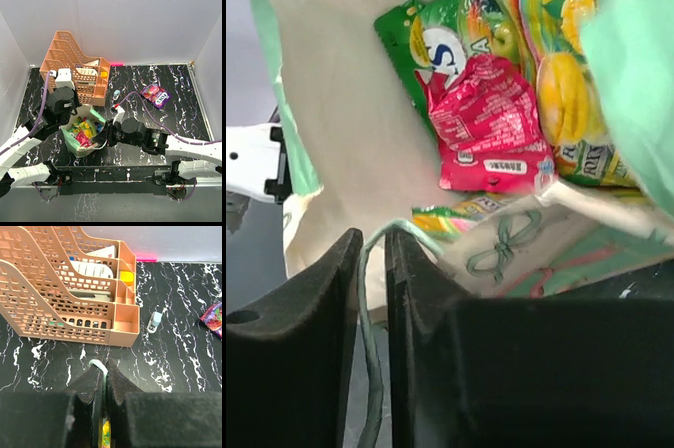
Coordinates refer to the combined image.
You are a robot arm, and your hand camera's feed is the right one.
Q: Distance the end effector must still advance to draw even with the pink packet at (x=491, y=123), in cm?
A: 10.5 cm in the pointing direction.
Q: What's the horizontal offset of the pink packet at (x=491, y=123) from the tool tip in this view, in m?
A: Maybe 0.064 m to the right.
